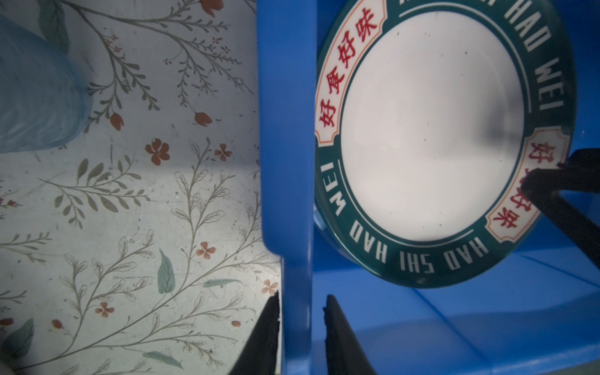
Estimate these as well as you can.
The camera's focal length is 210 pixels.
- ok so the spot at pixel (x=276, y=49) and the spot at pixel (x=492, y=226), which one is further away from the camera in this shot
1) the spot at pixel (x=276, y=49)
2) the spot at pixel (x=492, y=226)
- 2)
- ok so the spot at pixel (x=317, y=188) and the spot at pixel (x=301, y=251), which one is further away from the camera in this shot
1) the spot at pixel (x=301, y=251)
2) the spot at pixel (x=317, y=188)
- 2)
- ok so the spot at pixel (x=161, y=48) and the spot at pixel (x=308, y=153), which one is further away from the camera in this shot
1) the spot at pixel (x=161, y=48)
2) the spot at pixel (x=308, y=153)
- 1)
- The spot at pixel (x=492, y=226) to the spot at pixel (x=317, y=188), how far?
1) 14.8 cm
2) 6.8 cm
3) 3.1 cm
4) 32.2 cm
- 1)
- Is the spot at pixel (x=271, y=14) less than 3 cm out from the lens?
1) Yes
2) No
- 2)
